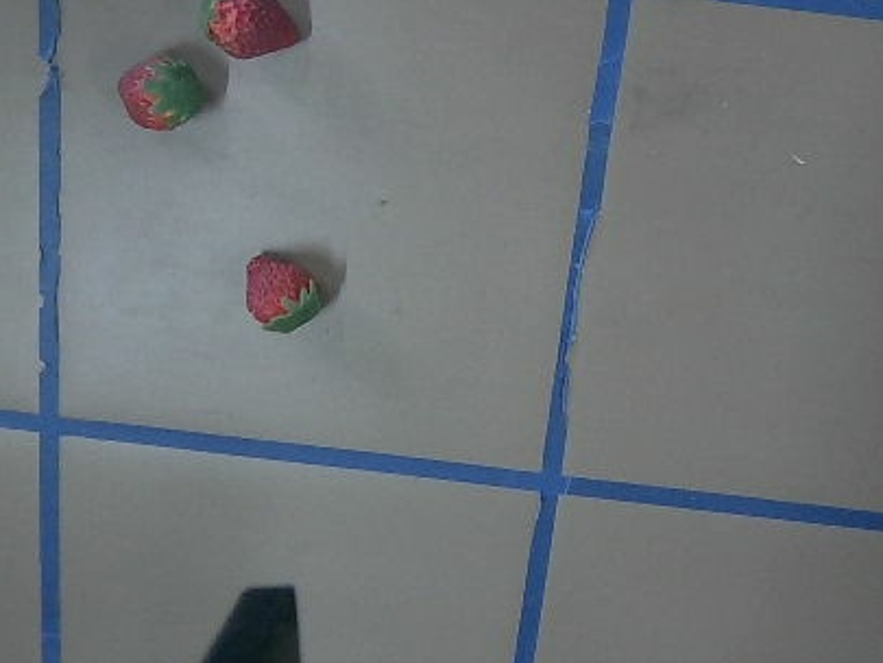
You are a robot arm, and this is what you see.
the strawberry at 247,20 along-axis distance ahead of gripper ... 26 centimetres
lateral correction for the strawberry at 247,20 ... left 13 centimetres
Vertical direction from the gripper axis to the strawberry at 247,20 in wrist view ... up
